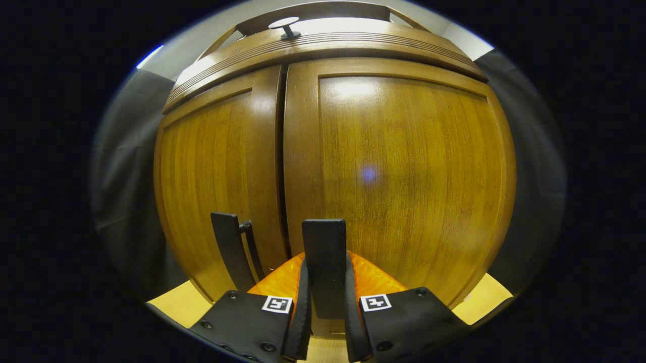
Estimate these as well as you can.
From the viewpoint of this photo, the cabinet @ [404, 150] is 12.0 cm away.
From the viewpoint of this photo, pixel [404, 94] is 11.5 cm away.
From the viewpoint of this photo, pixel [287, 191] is 13.7 cm away.
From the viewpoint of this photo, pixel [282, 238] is 14.0 cm away.
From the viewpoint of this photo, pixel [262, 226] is 14.2 cm away.
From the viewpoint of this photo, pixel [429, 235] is 12.0 cm away.
